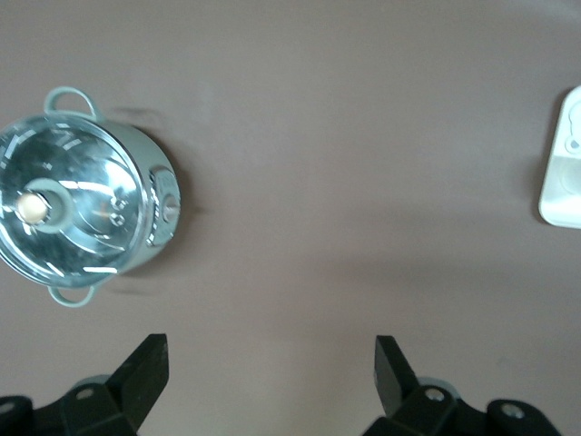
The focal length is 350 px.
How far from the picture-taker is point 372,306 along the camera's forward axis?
0.616 meters

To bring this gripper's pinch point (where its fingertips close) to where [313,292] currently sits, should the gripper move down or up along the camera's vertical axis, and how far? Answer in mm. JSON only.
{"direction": "down", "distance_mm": 61}

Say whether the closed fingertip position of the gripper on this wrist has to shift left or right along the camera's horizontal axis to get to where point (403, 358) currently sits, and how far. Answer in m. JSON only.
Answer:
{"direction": "right", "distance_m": 0.051}

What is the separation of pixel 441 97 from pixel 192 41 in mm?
412

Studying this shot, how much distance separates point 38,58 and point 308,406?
768 millimetres

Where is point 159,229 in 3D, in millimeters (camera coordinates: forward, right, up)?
(514, -196, -11)

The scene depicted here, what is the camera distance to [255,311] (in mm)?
629

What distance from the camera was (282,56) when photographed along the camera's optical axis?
56.4 cm

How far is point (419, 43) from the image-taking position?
1.804 feet

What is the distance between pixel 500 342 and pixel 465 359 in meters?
0.067

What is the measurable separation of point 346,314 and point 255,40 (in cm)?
48.4

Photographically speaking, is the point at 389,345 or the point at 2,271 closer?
the point at 389,345

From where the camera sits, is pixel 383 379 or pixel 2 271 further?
pixel 2 271

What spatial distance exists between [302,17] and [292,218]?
321mm

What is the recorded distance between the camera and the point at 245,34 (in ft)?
1.842

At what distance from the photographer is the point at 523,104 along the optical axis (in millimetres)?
555

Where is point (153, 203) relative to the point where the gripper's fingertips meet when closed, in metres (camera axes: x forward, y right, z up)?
(0.328, -0.185, 0.087)

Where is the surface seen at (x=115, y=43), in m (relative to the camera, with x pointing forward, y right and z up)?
(0.574, -0.292, 0.294)

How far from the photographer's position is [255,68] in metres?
0.569

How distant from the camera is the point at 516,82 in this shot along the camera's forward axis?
0.551 m

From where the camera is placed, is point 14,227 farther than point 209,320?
No

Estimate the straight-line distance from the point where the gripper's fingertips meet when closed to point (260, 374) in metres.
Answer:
0.532

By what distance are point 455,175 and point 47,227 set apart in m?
0.599

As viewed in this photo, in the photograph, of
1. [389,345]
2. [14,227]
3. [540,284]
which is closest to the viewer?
[389,345]

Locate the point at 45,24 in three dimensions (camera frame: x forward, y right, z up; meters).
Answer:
(0.575, -0.407, 0.324)

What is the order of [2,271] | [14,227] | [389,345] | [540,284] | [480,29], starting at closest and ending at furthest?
1. [389,345]
2. [14,227]
3. [480,29]
4. [540,284]
5. [2,271]

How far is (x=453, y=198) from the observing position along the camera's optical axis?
583 mm
